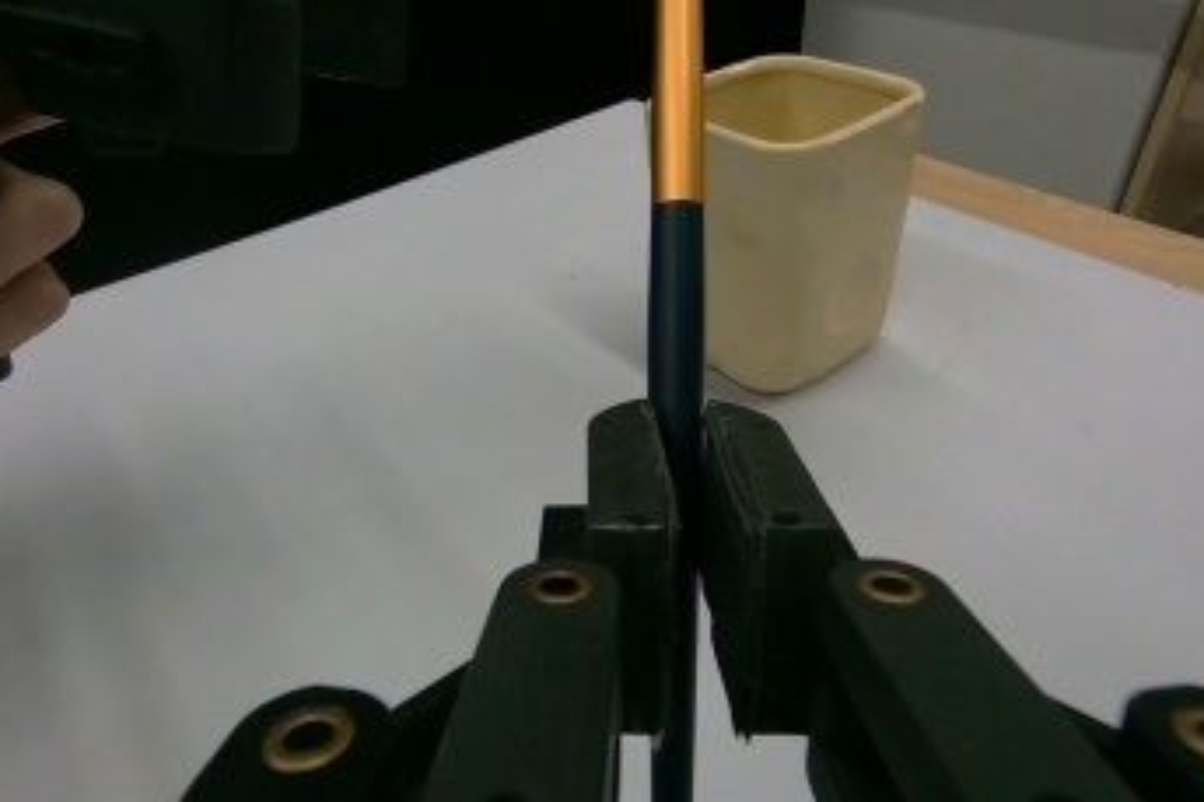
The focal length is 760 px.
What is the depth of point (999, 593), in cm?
23.6
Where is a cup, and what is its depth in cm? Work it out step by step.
Pixel: (810, 117)
Opposite edges: (813, 57), (813, 376)
Size in pixels = 376 - 57 = 319 px
Physical size ~ 12.8 cm
Depth = focal length * physical size / size in pixels = 760 * 12.8 / 319 = 30.5 cm
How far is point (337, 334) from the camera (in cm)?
38.2
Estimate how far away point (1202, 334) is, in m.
0.325
